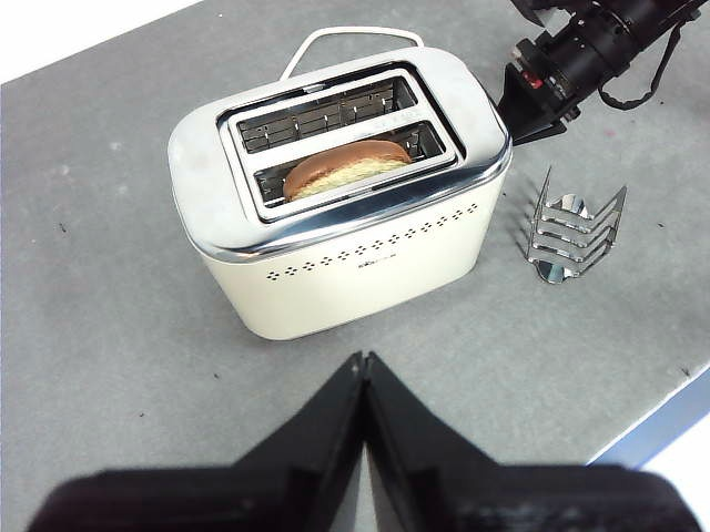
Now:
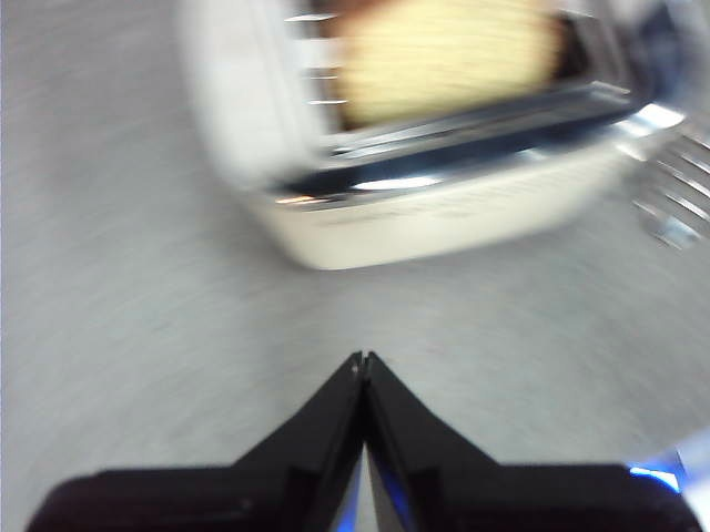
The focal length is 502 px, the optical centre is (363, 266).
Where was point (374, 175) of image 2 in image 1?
[303, 228]
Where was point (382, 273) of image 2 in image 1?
[330, 340]
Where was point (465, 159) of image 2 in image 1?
[363, 211]
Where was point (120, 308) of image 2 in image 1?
[100, 405]
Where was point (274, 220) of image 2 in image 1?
[232, 279]
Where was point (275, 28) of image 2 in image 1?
[223, 147]
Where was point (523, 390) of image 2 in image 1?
[463, 419]
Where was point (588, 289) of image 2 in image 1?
[499, 328]
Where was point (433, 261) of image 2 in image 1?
[371, 324]
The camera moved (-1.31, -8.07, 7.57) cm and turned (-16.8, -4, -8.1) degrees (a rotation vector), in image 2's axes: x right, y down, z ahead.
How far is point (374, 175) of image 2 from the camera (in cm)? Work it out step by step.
In image 1: (303, 228)
Lens distortion: small
With the camera's turn undone = (303, 228) rotated by (16.8, 4, 8.1) degrees = (353, 67)
Shift in y = 67 - 175 = -108 px
Pixels from centre = 67 - 266 = -199 px
Depth = (focal length * move down - pixels from centre * move ahead) / shift = (502 * (-8.07) - (-199) * 7.57) / (-108) = (-4051.14 - (-1506.43)) / (-108) = -2544.71 / (-108) = 23.6 cm
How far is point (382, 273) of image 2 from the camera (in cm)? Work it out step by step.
In image 1: (330, 340)
Lens distortion: small
With the camera's turn undone = (330, 340) rotated by (16.8, 4, 8.1) degrees = (366, 189)
Shift in y = 189 - 273 = -84 px
Pixels from centre = 189 - 266 = -77 px
Depth = (focal length * move down - pixels from centre * move ahead) / shift = (502 * (-8.07) - (-77) * 7.57) / (-84) = (-4051.14 - (-582.89)) / (-84) = -3468.25 / (-84) = 41.3 cm
